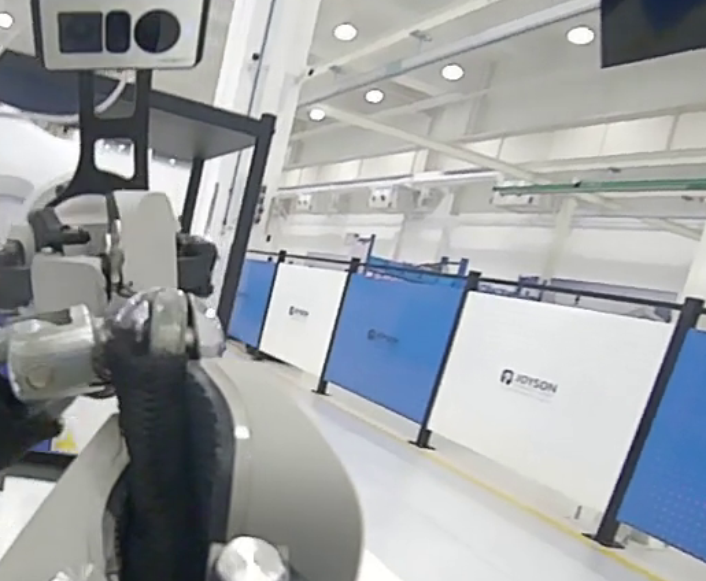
Comparing the surface at (490,243) and the surface at (80,511), the more distant object is the surface at (490,243).
Relative to the camera, the surface at (144,45) sits at a depth of 0.26 m.
In terms of distance to the camera, between the surface at (450,167) and the surface at (409,502) the larger belongs to the surface at (450,167).
The image puts the surface at (535,314) at a depth of 3.79 m.
The surface at (562,244) has a depth from the camera of 5.32 m.
